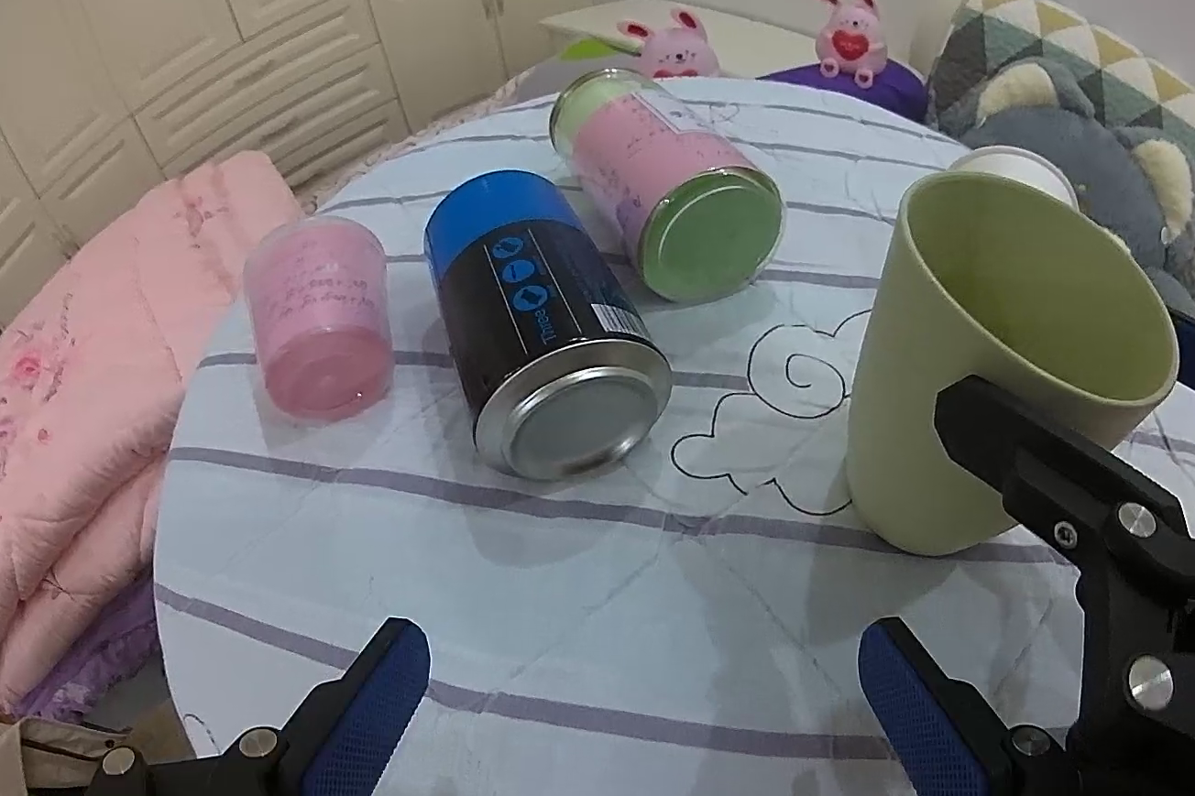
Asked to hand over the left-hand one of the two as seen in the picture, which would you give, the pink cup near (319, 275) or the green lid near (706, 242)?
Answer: the pink cup
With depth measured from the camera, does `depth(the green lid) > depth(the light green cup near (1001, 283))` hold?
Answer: yes
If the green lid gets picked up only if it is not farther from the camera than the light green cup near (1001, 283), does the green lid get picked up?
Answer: no
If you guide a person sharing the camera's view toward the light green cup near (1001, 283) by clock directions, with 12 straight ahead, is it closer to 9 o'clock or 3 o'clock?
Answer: 3 o'clock
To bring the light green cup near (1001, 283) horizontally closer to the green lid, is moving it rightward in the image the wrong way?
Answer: yes
